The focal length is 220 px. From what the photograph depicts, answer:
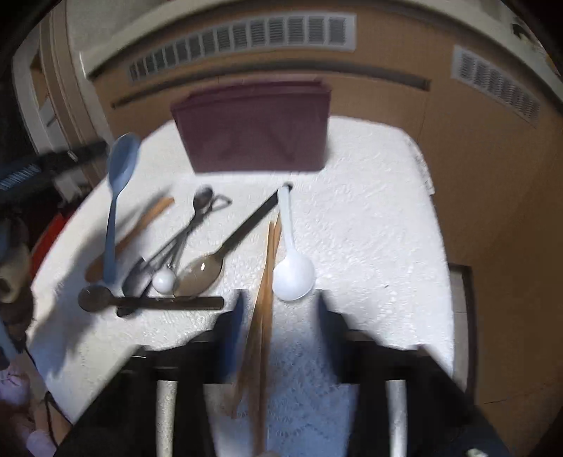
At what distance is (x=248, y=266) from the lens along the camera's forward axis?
182 millimetres

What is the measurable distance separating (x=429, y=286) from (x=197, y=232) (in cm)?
22.7

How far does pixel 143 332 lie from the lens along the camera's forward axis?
5.72 inches

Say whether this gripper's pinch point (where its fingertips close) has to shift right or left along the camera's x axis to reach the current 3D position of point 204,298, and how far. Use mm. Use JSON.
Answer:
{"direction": "left", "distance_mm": 62}

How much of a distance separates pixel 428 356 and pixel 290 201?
7.66 inches

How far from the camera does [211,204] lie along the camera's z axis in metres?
0.23

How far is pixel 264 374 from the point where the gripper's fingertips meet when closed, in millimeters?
57

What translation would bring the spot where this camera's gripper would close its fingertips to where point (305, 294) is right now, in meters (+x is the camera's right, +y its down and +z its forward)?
(0.019, 0.006, 0.034)

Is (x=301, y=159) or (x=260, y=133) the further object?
(x=301, y=159)

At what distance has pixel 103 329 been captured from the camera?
0.14 m

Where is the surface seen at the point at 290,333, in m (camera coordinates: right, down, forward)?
(0.007, 0.068, 0.144)

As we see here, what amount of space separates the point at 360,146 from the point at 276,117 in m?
0.16

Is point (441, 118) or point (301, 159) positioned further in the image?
point (441, 118)

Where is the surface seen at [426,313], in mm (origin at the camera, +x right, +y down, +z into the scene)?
(119, 61, 140)

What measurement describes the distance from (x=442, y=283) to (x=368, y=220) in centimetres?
9.8

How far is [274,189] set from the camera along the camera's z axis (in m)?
0.24

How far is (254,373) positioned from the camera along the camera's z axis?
127 millimetres

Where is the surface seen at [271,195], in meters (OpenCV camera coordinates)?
(-0.010, -0.047, 0.235)

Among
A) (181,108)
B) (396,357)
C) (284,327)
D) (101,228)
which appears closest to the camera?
(396,357)

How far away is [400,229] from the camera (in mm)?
195

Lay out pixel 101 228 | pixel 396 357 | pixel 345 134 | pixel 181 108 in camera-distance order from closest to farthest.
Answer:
pixel 396 357 → pixel 181 108 → pixel 101 228 → pixel 345 134

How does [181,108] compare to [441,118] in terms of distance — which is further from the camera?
[441,118]

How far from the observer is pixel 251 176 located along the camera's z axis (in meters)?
0.26

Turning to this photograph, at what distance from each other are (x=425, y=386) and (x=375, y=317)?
0.337ft

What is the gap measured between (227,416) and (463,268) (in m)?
0.98

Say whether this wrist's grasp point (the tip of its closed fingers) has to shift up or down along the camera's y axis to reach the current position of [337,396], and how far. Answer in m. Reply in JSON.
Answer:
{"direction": "down", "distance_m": 0.068}

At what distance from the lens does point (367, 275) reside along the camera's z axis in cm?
16.8
